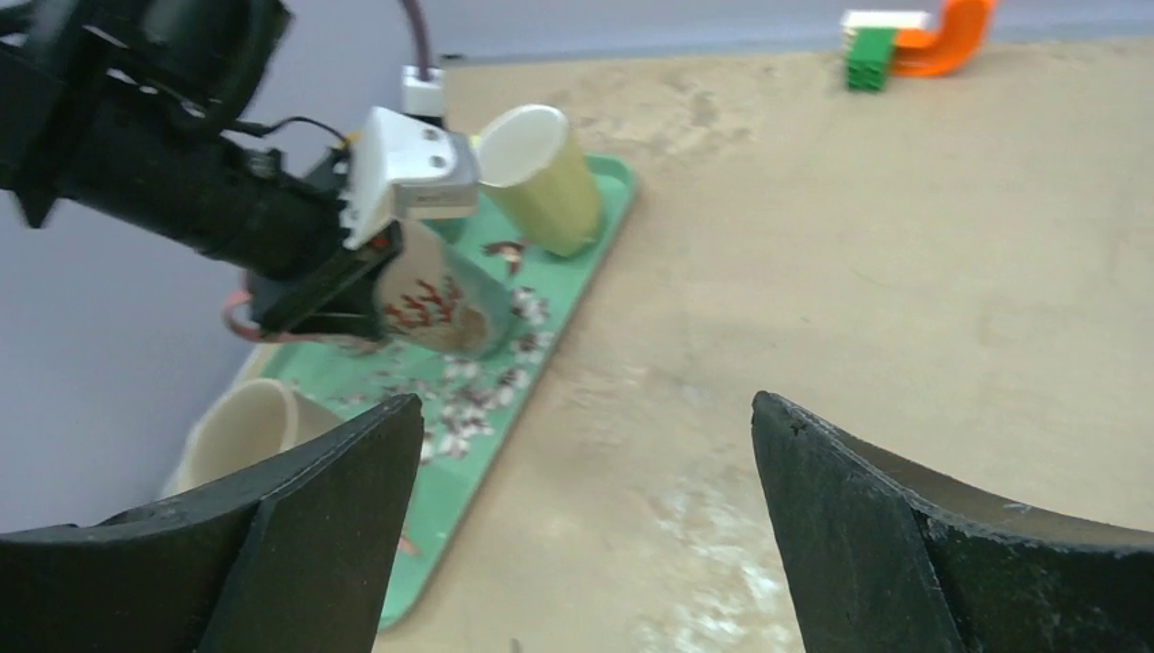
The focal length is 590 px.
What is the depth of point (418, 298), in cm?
41.9
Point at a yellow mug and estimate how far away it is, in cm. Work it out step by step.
Pixel: (539, 184)
Edges: (507, 112), (569, 255)
Apparent size = sqrt((569 - 507)**2 + (255 - 112)**2) = 156 px
True size ~ 12.7 cm
Depth = focal length * true size / apparent size = 590 * 12.7 / 156 = 48.0 cm
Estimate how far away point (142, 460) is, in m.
0.631
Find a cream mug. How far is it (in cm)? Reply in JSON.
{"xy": [261, 421], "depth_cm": 41.1}
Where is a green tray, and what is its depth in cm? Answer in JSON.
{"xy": [474, 393], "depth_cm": 50.1}
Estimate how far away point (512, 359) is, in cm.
50.3
